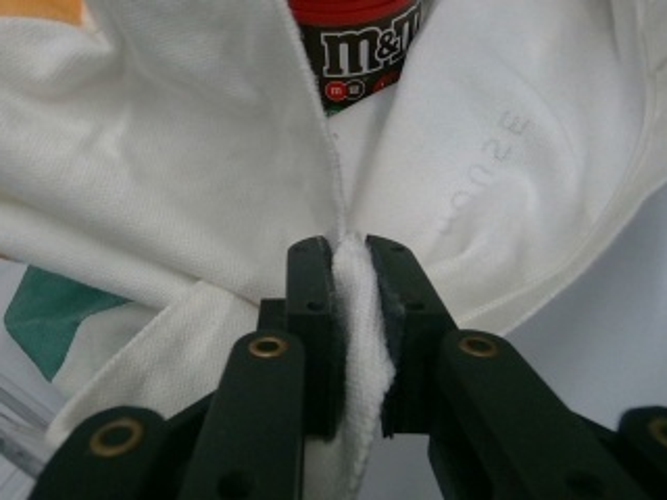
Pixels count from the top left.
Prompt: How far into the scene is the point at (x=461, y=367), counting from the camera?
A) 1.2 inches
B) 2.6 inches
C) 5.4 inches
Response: B)

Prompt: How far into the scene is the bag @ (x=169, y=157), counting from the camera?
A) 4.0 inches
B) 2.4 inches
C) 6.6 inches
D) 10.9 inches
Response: A)

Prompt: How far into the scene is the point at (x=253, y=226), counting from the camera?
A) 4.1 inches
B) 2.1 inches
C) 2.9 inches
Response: A)

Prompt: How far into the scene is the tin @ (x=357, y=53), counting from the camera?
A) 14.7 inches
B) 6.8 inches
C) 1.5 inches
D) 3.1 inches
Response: B)

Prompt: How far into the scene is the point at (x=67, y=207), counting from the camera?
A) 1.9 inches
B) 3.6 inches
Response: B)

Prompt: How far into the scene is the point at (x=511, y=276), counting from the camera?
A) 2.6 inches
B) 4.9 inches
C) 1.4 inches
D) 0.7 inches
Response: B)

